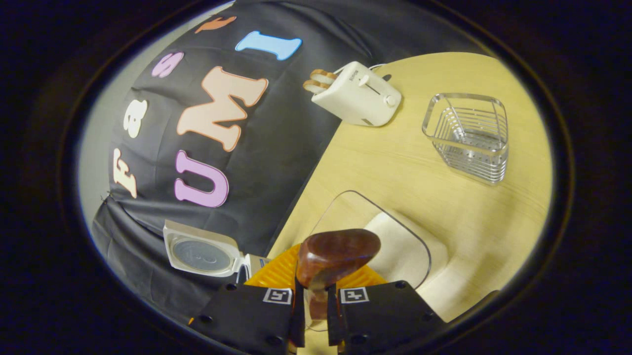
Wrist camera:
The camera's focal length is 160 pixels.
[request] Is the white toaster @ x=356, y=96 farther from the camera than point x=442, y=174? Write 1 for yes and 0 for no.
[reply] 1
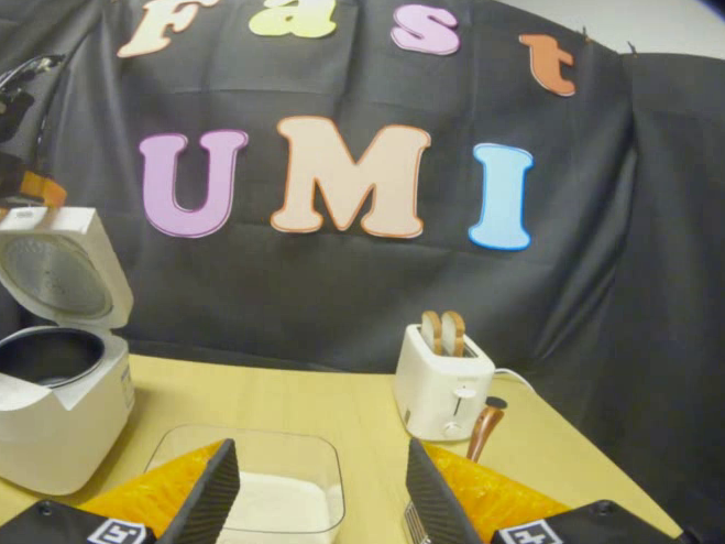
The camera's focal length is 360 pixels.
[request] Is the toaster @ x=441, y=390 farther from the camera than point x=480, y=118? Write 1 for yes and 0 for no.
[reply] 0
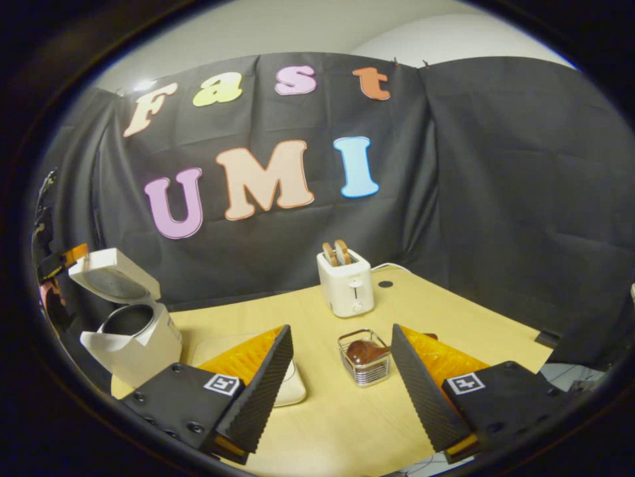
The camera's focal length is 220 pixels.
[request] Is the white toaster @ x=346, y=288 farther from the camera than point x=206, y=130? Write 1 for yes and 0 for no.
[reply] 0
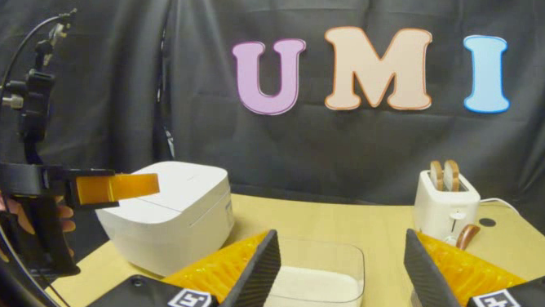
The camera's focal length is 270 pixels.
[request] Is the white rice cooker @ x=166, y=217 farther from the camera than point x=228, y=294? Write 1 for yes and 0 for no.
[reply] 1
